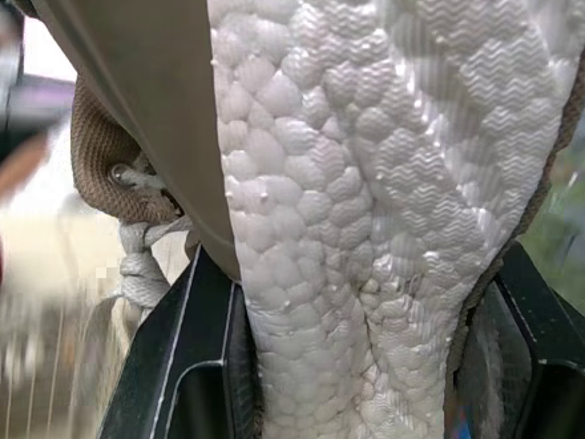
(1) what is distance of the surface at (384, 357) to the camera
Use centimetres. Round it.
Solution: The surface at (384, 357) sits about 7cm away.
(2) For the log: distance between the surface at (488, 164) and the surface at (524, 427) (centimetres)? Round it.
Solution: Close to 3cm.
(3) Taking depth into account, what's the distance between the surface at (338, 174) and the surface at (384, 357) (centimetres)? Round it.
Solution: 3cm or so.
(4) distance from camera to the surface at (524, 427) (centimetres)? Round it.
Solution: The surface at (524, 427) sits about 6cm away.
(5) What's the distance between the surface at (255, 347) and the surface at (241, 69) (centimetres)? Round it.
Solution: Just about 4cm.
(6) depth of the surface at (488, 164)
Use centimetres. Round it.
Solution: The depth is 6cm.
